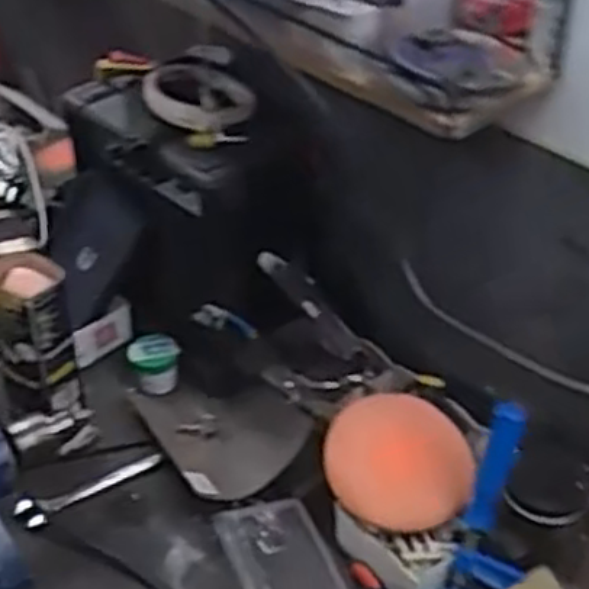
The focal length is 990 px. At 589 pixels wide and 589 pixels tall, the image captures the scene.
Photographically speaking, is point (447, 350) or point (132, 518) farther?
point (447, 350)

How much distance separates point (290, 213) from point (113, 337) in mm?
254

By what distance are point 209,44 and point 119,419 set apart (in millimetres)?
396

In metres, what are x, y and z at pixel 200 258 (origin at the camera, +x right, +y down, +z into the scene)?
(-0.096, -0.036, 1.006)

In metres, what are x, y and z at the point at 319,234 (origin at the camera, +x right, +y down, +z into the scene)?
(0.025, -0.060, 0.977)

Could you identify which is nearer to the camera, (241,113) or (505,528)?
(505,528)

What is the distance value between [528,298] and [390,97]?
0.769ft

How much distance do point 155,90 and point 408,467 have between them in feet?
1.32

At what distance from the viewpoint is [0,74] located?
1406 millimetres

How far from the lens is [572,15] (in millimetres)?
681

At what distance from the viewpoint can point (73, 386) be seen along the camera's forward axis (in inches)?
36.69

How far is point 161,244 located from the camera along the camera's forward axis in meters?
1.01

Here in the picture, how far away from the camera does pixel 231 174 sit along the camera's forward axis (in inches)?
34.39

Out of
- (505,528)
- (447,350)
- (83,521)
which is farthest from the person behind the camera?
(447,350)

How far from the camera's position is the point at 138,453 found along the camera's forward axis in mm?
953

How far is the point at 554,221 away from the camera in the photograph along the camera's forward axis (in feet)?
2.57

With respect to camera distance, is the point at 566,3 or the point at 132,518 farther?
the point at 132,518

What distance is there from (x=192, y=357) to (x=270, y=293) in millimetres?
109

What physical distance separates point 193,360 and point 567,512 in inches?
15.90

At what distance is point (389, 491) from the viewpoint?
84.2 cm

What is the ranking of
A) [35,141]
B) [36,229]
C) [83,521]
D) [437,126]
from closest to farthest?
[437,126] < [83,521] < [36,229] < [35,141]

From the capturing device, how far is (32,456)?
0.94m

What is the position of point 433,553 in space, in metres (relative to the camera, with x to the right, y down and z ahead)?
(0.113, 0.210, 0.810)
